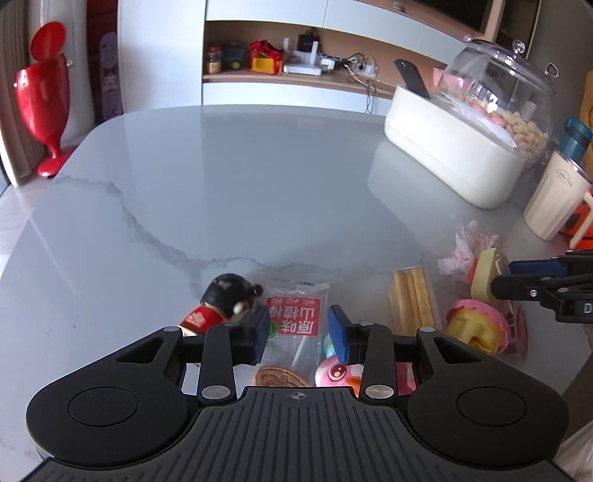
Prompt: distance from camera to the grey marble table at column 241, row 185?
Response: 0.287 m

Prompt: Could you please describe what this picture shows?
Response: A black gripper is held over a shiny grey table with small toys and packets on it, with a white container, a clear lidded jar and a tumbler further back.

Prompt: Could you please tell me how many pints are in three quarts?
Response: There are six pints in three quarts.

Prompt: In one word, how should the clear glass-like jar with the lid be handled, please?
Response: Carefully

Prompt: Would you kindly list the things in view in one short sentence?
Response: There are small toys, clear packets, a white container, a lidded jar, a cream tumbler, a red goblet-shaped object and a black gripper on or around a grey table.

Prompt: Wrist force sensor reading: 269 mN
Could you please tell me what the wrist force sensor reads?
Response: 269 mN

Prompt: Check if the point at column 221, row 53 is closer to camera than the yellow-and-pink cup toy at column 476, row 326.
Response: Nope

